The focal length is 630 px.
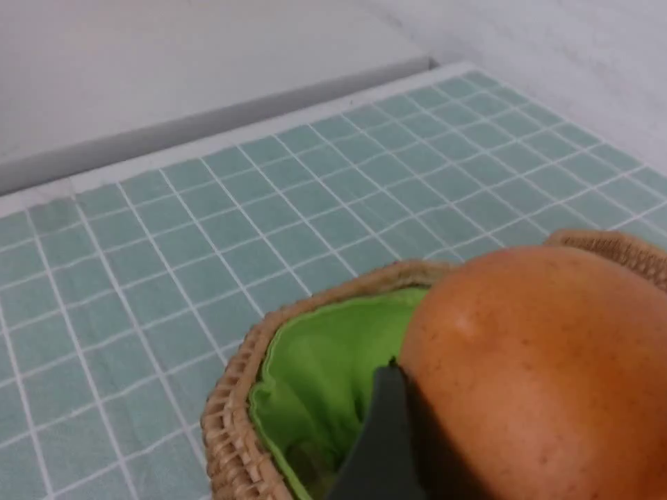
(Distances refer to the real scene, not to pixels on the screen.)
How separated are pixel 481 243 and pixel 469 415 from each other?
462 mm

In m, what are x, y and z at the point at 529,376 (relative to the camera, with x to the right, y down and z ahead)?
(0.031, 0.020, 0.098)

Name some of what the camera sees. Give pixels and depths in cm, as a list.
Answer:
- potato (570, 362): 9.7 cm

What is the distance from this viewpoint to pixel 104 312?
0.497m

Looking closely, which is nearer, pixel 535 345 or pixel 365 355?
pixel 535 345

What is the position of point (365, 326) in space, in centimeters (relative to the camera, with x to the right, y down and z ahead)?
(1.6, 3.9, 31.9)

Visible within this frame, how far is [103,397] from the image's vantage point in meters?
0.431

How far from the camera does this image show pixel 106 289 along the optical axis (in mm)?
518

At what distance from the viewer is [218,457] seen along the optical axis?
0.247 meters

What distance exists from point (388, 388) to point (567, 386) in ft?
0.089

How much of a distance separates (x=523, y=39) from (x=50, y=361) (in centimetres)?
57.7

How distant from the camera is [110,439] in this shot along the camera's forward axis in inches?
15.91

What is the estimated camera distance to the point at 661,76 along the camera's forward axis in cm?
57.3

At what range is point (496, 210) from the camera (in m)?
0.592

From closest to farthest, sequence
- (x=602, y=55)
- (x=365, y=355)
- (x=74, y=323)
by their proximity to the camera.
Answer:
(x=365, y=355), (x=74, y=323), (x=602, y=55)

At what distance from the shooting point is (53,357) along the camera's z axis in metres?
0.462

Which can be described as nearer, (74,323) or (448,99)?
(74,323)

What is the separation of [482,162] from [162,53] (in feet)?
1.386
